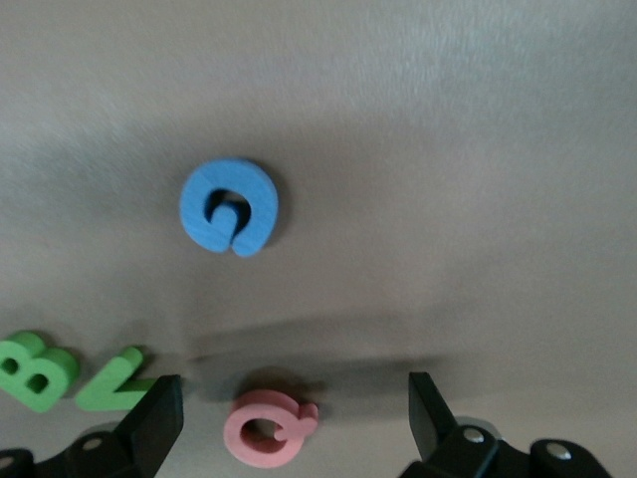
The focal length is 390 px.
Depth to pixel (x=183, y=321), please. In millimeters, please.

146 mm

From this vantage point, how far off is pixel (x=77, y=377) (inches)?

6.1 in

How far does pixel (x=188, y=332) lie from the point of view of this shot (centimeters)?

14.8 cm

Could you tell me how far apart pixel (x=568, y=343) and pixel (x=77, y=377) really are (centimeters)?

19.5 cm

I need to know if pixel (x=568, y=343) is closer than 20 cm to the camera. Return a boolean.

True

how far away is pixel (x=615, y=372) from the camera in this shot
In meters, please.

0.150 m

